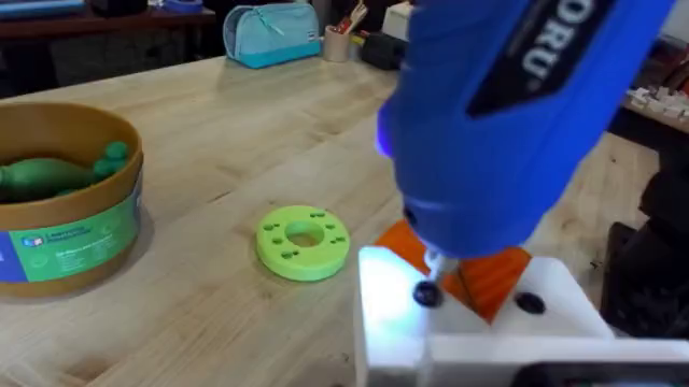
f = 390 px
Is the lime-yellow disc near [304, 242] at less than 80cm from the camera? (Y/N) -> Y
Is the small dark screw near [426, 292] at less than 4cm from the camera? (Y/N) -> N
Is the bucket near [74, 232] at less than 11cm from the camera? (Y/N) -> N
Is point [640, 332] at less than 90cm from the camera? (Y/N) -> Y
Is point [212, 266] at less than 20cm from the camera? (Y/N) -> N
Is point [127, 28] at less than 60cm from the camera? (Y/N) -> N
